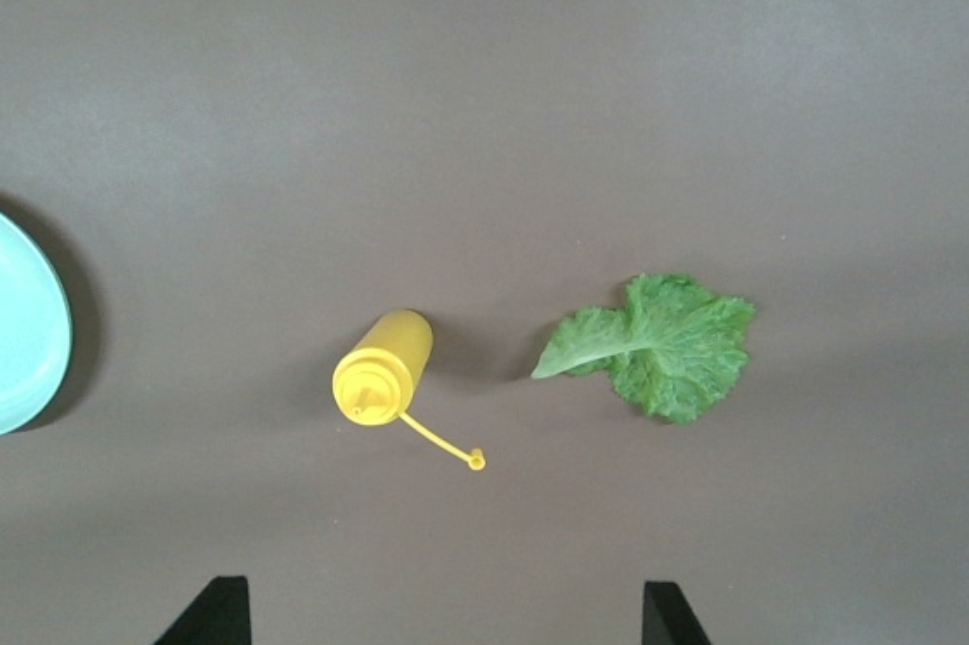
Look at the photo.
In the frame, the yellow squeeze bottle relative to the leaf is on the left.
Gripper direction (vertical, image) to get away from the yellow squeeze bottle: down.
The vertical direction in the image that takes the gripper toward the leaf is up.
